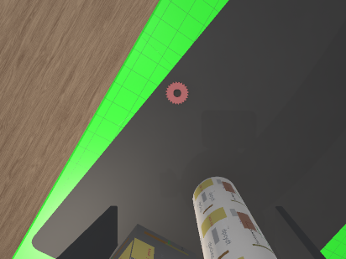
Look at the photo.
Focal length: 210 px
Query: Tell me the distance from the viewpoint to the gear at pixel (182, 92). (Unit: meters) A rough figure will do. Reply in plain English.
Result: 0.22 m from the camera.
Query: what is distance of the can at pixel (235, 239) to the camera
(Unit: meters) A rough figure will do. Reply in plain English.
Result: Depth: 0.15 m.
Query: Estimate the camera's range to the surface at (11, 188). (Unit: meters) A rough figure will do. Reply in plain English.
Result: Depth: 1.20 m.
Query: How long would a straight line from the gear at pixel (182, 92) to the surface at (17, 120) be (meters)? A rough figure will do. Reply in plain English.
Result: It comes to 1.14 m.
